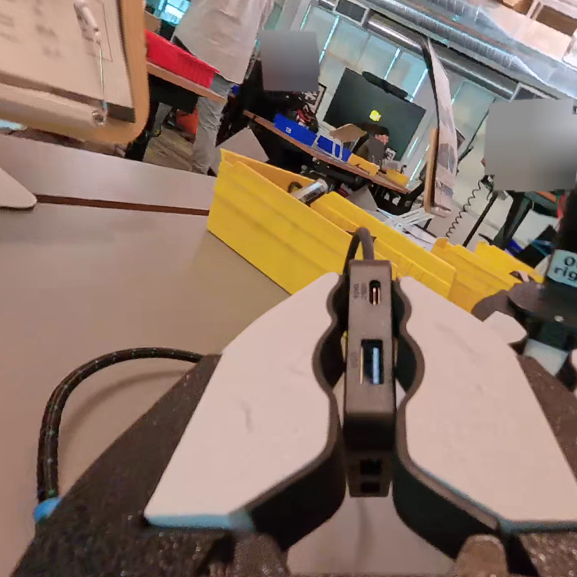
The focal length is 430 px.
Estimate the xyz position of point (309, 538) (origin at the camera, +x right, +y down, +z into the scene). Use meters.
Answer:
(0.014, 0.135, 0.224)

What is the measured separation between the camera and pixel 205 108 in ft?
10.81

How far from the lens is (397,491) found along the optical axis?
0.235 ft

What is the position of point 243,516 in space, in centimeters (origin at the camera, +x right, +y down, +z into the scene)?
(-0.6, 3.4, 6.3)

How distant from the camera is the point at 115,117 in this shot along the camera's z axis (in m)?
0.44

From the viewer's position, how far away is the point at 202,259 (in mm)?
510

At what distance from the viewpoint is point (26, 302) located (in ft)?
1.06

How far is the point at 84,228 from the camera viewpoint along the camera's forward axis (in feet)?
1.50

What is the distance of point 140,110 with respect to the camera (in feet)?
1.52

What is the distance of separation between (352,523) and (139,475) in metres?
0.21

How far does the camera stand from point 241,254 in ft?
1.86

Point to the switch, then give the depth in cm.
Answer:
(367, 393), 10.2 cm
